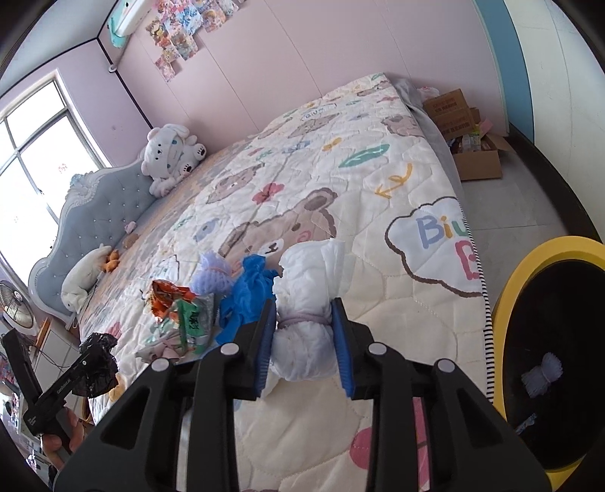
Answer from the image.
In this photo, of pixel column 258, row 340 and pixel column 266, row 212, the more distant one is pixel column 266, row 212.
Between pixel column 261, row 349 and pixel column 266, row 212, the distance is 37.7 centimeters.
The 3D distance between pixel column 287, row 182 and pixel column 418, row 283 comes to 39.0 centimeters.
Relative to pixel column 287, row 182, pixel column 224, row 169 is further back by 51.4 centimeters.
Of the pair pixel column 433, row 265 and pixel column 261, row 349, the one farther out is pixel column 433, row 265.
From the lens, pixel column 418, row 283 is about 19.4 centimeters away.
